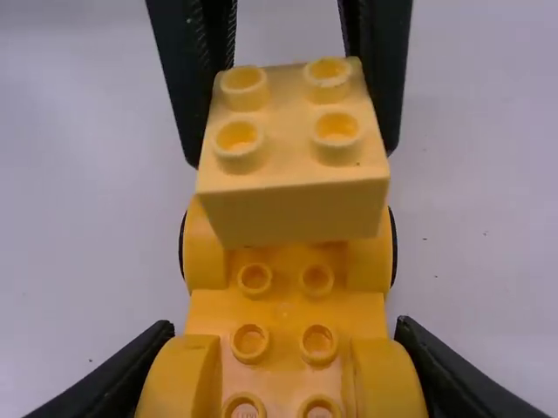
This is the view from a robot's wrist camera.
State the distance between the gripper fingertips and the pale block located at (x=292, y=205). That's about 5.0 centimetres.
